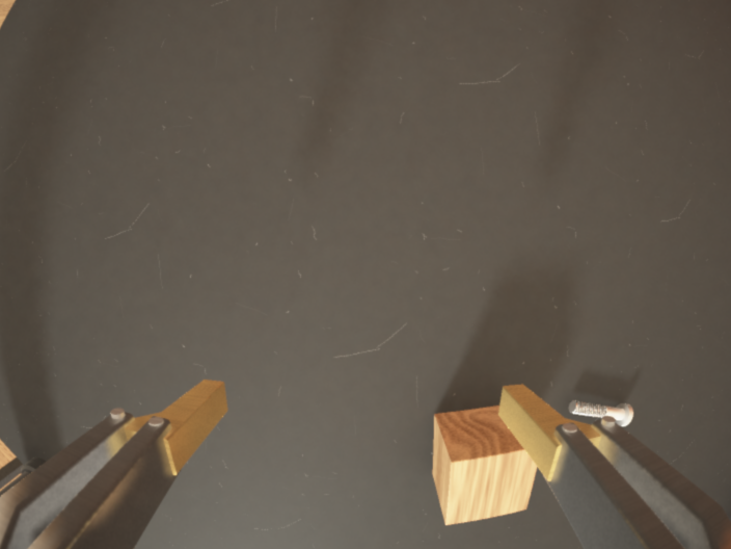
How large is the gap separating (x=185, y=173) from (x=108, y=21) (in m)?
0.152

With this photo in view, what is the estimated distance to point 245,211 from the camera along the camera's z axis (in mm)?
160

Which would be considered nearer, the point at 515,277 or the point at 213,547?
the point at 515,277

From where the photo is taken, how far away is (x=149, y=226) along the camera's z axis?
0.527 feet

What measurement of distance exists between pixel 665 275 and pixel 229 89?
28.5cm

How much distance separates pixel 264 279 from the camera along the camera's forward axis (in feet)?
0.537

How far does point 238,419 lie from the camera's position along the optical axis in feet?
0.571

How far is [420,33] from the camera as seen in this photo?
0.147m

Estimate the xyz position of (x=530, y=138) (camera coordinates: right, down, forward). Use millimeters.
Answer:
(86, -71, 154)

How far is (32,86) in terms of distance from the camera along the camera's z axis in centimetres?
14.7

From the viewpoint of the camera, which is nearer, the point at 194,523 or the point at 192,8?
the point at 192,8

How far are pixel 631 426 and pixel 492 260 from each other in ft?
0.572

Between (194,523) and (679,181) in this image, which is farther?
(194,523)

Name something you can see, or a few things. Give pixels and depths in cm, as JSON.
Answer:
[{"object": "block", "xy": [479, 466], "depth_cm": 12.9}, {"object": "bolt", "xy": [618, 413], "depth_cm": 16.2}]

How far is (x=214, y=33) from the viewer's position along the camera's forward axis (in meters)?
0.147

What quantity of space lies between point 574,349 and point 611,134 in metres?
0.129

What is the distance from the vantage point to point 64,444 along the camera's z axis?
0.183 m

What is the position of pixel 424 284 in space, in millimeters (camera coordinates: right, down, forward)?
(28, 5, 164)
